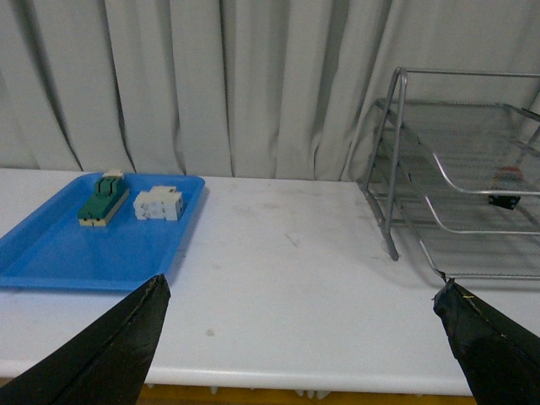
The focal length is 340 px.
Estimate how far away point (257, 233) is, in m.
0.58
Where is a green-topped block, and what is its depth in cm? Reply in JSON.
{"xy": [104, 202], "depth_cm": 59.1}
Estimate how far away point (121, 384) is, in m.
0.08
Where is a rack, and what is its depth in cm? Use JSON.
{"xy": [396, 169], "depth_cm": 52.5}
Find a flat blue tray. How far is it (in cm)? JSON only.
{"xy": [51, 254], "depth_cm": 51.9}
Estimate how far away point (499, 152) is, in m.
0.69
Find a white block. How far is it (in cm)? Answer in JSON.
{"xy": [159, 205], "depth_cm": 58.6}
